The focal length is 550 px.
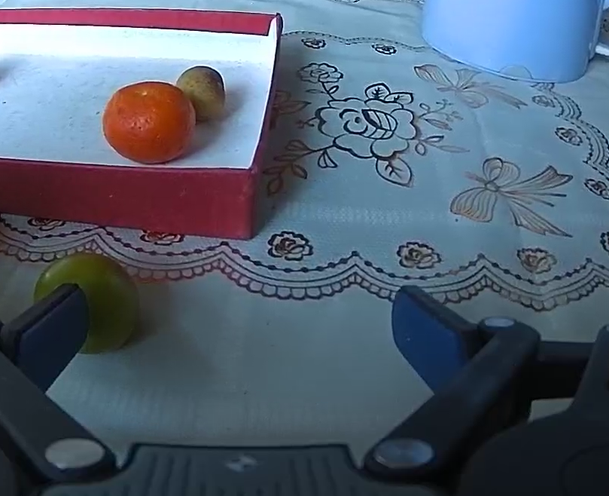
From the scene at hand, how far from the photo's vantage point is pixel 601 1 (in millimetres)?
371

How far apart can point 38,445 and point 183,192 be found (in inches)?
6.19

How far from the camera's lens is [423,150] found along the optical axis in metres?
0.289

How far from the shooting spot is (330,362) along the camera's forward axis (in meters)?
0.182

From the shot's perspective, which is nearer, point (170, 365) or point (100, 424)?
point (100, 424)

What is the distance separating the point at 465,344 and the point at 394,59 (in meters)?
0.320

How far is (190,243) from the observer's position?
0.222m

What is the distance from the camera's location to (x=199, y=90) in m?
0.280

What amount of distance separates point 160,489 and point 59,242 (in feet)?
0.597

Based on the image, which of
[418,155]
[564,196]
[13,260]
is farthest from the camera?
[418,155]

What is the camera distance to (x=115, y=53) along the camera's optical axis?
35.4 centimetres

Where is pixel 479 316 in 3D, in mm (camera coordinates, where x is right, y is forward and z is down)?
(65, 200, 26)

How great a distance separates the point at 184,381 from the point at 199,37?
0.842 feet

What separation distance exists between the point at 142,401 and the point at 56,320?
61 mm

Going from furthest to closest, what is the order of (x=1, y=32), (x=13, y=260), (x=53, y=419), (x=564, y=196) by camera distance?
1. (x=1, y=32)
2. (x=564, y=196)
3. (x=13, y=260)
4. (x=53, y=419)

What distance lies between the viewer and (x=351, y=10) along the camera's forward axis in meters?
0.473

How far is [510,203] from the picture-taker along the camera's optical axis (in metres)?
0.257

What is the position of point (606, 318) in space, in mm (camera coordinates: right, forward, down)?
(119, 197, 32)

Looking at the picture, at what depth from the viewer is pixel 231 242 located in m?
0.225

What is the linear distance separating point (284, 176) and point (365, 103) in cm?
9.4

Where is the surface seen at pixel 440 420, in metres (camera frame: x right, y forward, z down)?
(0.018, 0.069, 0.023)

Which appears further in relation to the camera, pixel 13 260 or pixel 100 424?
pixel 13 260
